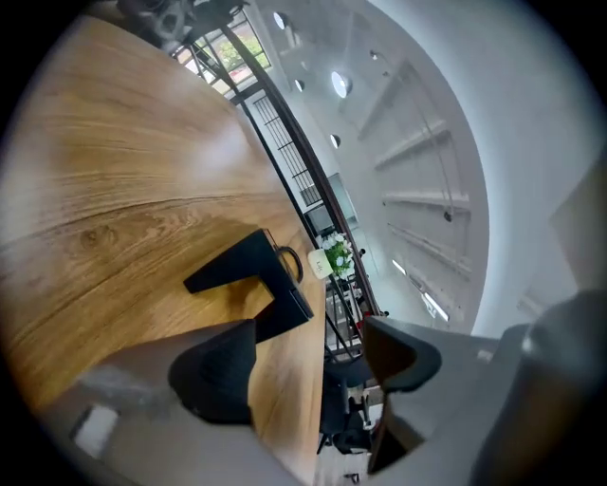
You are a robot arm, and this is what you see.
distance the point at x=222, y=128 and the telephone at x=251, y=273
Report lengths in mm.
That's roughly 494 millimeters.

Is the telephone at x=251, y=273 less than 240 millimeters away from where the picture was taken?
yes

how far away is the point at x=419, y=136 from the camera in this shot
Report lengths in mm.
Roughly 2226 millimeters from the viewpoint.

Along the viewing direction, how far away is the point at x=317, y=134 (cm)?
Close to 491.9 centimeters.

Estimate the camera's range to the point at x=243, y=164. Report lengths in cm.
Looks like 39.7 centimeters.

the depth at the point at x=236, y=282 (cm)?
Roughly 21.7 centimeters from the viewpoint.

